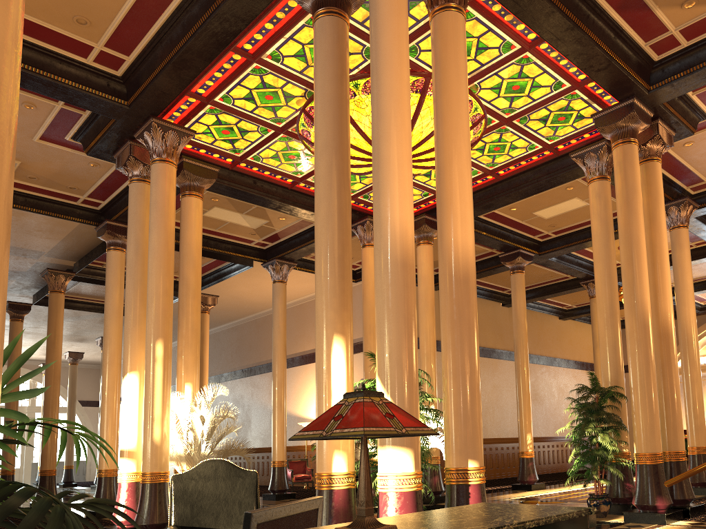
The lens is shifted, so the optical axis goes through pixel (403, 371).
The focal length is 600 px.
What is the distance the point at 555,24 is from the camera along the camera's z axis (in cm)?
691

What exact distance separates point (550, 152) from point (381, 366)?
7.39 meters

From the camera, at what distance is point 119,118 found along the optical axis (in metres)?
8.47

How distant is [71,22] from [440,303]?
567 centimetres

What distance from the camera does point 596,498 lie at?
864cm

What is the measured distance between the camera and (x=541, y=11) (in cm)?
669

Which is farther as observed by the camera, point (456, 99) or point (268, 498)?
point (268, 498)

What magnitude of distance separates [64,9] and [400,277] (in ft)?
17.9

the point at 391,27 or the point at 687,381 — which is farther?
the point at 687,381

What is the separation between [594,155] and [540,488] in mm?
7788

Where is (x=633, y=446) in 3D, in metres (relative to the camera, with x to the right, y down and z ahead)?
(10.01, 3.23, 25.63)

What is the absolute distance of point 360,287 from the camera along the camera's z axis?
18.2 meters

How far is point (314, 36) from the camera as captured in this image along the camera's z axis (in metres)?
5.91

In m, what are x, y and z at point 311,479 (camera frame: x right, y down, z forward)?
(-2.50, 3.11, 17.29)

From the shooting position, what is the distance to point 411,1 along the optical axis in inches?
270

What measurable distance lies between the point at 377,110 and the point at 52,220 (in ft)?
35.5

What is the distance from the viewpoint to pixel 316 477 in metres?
5.36

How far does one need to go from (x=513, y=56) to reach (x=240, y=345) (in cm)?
1729

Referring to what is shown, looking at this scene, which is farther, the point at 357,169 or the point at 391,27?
the point at 357,169

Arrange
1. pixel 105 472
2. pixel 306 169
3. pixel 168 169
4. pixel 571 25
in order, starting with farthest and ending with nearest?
pixel 105 472
pixel 306 169
pixel 168 169
pixel 571 25

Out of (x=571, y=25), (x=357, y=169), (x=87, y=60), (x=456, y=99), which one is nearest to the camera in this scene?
(x=456, y=99)

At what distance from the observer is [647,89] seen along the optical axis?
8322 mm

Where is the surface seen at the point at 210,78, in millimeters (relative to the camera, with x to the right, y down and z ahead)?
(-2625, -3966, 8124)
